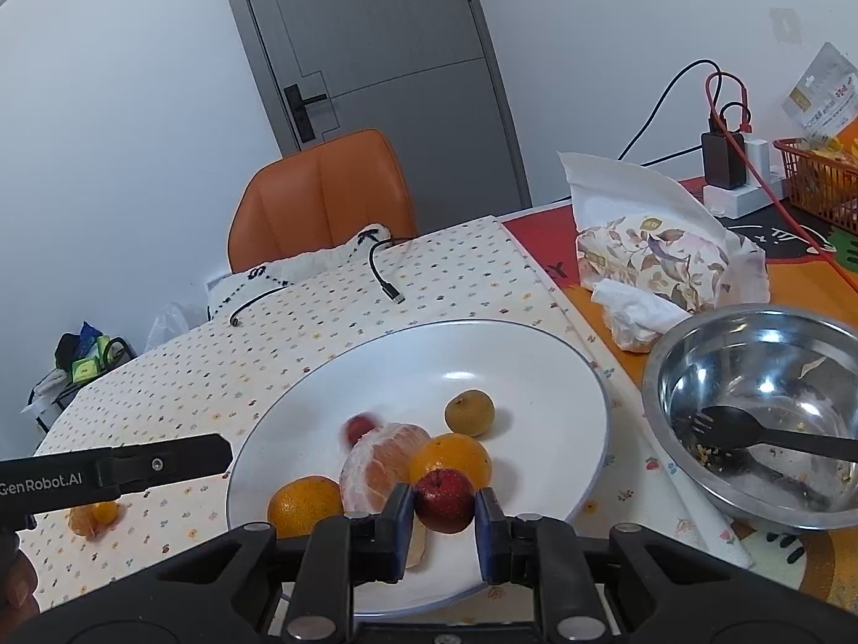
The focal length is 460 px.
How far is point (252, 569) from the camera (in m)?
0.071
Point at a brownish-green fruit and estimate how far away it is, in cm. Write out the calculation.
Position in the image: (470, 414)
Endpoints: (446, 406), (494, 418)
Apparent span = sqrt((494 - 446)^2 + (418 - 406)^2) = 49 px
True span ≈ 2.7 cm
Distance from the camera = focal length * true span / apparent span = 460 * 2.7 / 49 = 25.3 cm
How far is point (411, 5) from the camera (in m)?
1.273
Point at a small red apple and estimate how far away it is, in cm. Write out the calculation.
Position in the image: (442, 495)
Endpoints: (444, 469), (444, 532)
Apparent span = 532 - 469 = 63 px
True span ≈ 1.8 cm
Distance from the camera = focal length * true span / apparent span = 460 * 1.8 / 63 = 13.1 cm
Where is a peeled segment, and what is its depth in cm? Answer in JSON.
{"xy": [377, 461], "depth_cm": 21.3}
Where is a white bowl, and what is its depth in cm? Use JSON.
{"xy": [545, 442], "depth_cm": 23.4}
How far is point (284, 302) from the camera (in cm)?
55.3
